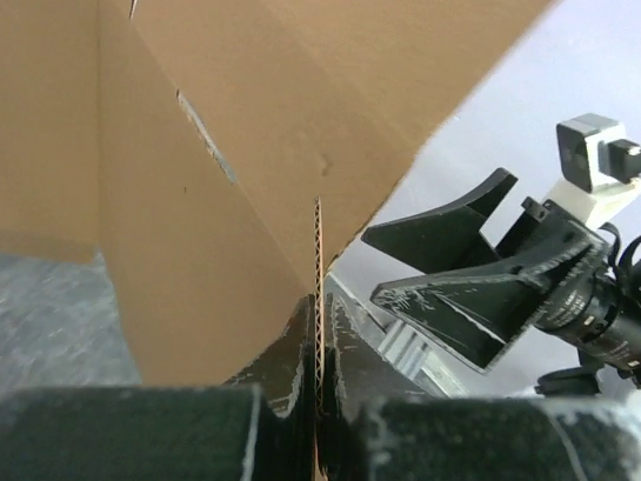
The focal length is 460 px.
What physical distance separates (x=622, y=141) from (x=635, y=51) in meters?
0.36

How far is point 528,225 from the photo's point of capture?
0.31 metres

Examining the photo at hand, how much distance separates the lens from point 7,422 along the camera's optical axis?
1.32 inches

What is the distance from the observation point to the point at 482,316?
264 mm

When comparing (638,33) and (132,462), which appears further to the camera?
(638,33)

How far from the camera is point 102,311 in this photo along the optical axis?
25.03 inches

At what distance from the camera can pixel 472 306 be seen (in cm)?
26.4

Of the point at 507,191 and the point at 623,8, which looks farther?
the point at 623,8

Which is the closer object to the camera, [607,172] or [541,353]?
[607,172]

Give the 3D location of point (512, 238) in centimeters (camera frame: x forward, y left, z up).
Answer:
(32.1, -13.5, 0.2)

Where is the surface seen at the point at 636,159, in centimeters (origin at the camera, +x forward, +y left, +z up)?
(26.1, -18.3, 4.7)

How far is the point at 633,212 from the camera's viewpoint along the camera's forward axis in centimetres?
61.4

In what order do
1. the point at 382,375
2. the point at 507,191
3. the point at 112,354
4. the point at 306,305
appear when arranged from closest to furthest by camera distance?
the point at 382,375 < the point at 306,305 < the point at 507,191 < the point at 112,354

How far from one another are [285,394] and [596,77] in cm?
63.7

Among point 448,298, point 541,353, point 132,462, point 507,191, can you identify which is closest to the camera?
point 132,462

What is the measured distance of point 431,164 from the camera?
71.6 cm

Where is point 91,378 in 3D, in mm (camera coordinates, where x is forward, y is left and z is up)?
(583, 291, -175)

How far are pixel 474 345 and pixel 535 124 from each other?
1.497 feet

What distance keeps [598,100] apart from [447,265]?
1.236ft

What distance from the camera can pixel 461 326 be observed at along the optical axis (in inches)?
10.60

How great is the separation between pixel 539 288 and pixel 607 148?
96mm

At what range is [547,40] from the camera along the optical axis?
56.8cm

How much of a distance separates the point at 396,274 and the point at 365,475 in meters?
0.83
